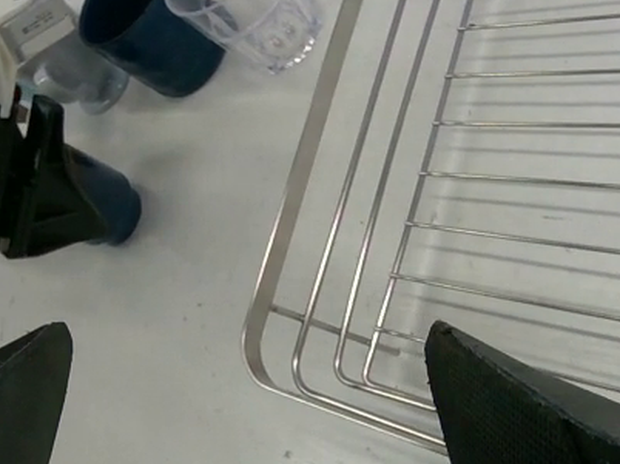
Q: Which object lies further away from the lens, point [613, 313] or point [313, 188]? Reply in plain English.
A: Of point [613, 313] and point [313, 188], the one sitting further away is point [313, 188].
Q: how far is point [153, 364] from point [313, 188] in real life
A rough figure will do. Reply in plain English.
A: The distance from point [313, 188] to point [153, 364] is 168 mm.
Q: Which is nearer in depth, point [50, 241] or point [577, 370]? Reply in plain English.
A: In this photo, of point [50, 241] and point [577, 370], the one closer to the camera is point [577, 370].
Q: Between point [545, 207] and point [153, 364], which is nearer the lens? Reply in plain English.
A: Out of point [153, 364] and point [545, 207], closest to the camera is point [545, 207].
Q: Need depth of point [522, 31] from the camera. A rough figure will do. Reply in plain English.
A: The estimated depth of point [522, 31] from the camera is 364 mm.
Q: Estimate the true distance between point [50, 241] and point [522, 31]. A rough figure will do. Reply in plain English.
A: The real-world distance between point [50, 241] and point [522, 31] is approximately 316 mm.
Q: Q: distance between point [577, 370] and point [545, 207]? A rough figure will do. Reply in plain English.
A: Between point [577, 370] and point [545, 207], the distance is 84 mm.
